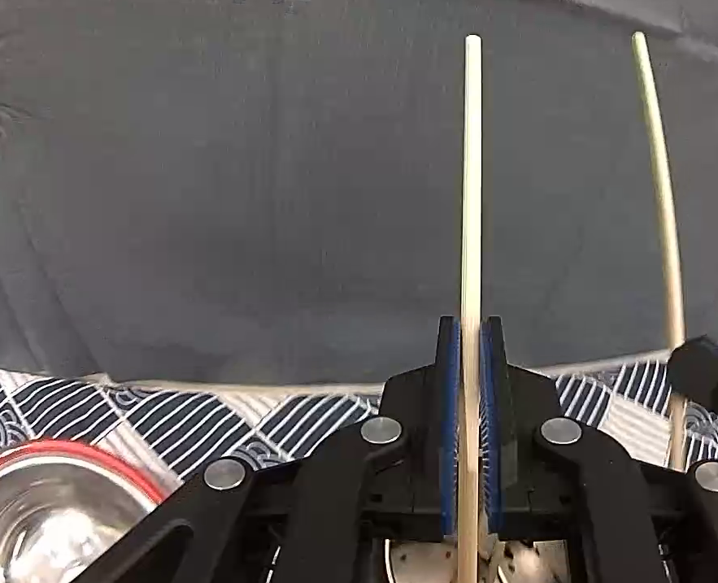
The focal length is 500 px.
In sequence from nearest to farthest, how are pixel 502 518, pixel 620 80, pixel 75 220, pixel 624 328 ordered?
pixel 502 518
pixel 620 80
pixel 75 220
pixel 624 328

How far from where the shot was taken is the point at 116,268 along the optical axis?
28.7cm

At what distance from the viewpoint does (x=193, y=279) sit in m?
0.30

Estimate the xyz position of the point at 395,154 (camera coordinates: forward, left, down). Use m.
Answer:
(0.247, -0.018, -0.069)

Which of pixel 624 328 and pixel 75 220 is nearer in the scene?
pixel 75 220

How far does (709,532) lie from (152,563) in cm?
7.8

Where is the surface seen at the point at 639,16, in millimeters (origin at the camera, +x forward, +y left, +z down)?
(194, -137, -137)

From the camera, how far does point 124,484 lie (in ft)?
0.87

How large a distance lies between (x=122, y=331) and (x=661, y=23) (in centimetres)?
38.8

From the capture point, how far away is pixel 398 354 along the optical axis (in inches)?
14.86

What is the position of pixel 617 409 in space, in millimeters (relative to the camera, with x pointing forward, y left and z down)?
(412, -231, 118)

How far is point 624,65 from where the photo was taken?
21.5 cm

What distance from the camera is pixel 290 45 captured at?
0.20 m

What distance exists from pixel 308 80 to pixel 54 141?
14.1 centimetres

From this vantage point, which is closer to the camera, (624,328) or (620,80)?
(620,80)

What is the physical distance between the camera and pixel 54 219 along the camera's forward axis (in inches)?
10.06

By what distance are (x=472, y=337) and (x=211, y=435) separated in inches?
11.58

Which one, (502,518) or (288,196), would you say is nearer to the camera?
(502,518)

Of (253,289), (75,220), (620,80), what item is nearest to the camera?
(620,80)

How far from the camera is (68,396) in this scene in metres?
0.35

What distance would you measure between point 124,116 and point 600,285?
1.109 feet

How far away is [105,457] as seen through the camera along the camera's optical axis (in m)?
0.27

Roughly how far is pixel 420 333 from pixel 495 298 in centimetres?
6.0
